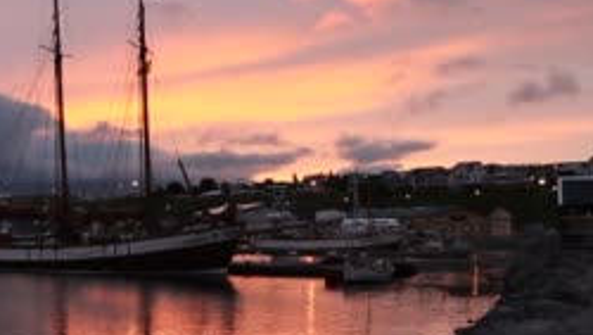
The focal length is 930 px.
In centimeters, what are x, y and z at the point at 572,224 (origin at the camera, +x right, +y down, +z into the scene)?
(1520, 334, 5522)

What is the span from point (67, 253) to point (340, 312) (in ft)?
110

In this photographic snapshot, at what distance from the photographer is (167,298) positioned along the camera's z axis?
4885cm

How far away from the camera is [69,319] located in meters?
36.4

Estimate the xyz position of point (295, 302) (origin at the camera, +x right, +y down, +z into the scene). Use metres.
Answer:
(-0.07, 6.92, 47.82)

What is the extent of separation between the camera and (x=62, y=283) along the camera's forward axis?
60.0m

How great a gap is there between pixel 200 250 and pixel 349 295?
1645cm

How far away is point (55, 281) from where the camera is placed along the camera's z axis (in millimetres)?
62799

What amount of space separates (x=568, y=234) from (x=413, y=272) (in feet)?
58.1

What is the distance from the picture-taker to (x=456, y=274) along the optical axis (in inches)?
2932

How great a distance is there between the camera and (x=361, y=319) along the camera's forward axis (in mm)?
39643

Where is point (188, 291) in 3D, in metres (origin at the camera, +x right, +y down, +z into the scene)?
(-6.35, 7.29, 54.65)

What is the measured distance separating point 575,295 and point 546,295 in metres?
2.81

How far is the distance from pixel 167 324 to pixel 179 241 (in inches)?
1255

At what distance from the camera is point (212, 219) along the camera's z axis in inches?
2787

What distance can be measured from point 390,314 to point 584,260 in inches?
322

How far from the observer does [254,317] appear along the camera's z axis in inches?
1553

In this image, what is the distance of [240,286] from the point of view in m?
60.7
